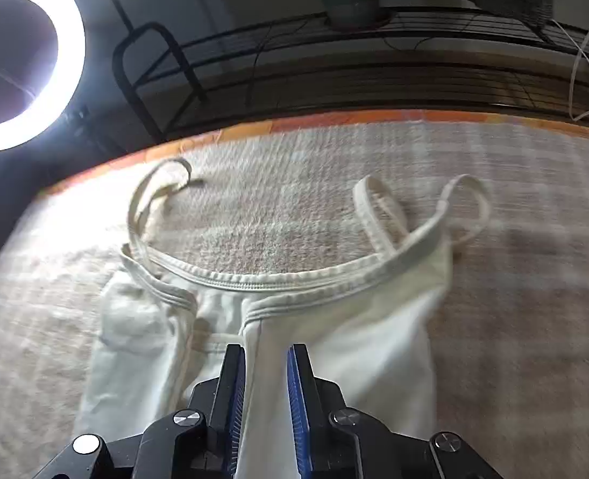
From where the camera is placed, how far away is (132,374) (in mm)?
175

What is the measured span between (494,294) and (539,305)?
0.030 m

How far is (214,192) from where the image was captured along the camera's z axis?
269 mm

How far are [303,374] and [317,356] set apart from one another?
61 millimetres

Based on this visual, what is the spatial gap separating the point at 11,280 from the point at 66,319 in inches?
7.59

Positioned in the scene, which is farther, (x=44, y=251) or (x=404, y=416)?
(x=44, y=251)

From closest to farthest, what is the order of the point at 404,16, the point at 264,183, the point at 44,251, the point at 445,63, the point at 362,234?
the point at 362,234 → the point at 264,183 → the point at 44,251 → the point at 404,16 → the point at 445,63

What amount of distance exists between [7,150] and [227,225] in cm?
37.1

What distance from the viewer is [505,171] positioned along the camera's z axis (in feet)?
0.679

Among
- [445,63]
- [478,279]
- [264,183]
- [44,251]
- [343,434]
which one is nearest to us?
[343,434]

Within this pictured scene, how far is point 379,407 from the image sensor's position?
0.130m

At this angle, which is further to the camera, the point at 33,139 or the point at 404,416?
the point at 33,139

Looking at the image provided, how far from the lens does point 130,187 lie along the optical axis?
1.035 ft

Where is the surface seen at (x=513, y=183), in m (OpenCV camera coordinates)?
(0.158, -0.043, 0.199)

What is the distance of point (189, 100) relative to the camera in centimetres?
108.6

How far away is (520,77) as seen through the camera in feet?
2.669

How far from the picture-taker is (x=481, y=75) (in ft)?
2.760

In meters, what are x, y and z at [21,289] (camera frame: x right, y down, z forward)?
(-0.317, 0.051, 0.287)

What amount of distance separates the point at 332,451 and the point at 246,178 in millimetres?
229

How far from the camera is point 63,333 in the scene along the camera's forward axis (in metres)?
0.221

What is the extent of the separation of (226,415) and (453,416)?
113mm

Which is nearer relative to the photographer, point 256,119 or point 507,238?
point 507,238

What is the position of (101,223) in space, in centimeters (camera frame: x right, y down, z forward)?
(-19.3, -2.0, 29.5)
